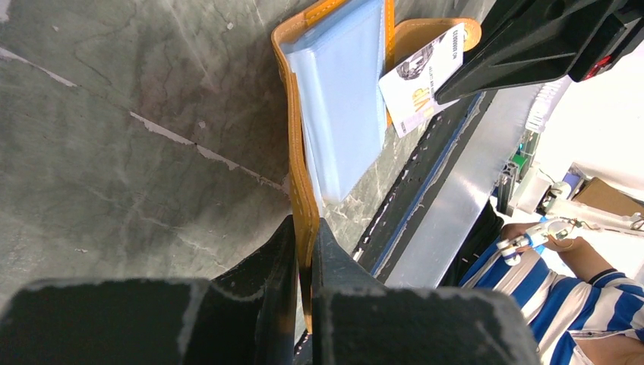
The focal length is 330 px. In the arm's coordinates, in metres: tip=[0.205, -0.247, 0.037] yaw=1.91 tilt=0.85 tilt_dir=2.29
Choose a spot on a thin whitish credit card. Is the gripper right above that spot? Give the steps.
Thin whitish credit card: pixel (410, 84)
Where the gripper would land: (264, 194)
Offset right in the image ≈ 0.103 m
Offset up in the image ≈ 0.037 m
Image right, in the arm's axes = (cos(yaw), sin(yaw)) = (cos(1.91), sin(1.91)) = (-0.333, 0.943)
Image up, in the arm's axes = (-sin(yaw), cos(yaw)) = (-0.943, -0.333)
Move = offset right · image right + offset up · image up = 0.103 · (-0.333, 0.943) + 0.037 · (-0.943, -0.333) = (-0.069, 0.085) m
New position = tip + move = (0.205, -0.247) + (-0.069, 0.085) = (0.136, -0.162) m
Distance to move = √((-0.069)² + 0.085²) = 0.109 m
Lined up (within 0.02 m)? 0.109 ≥ 0.02, so no
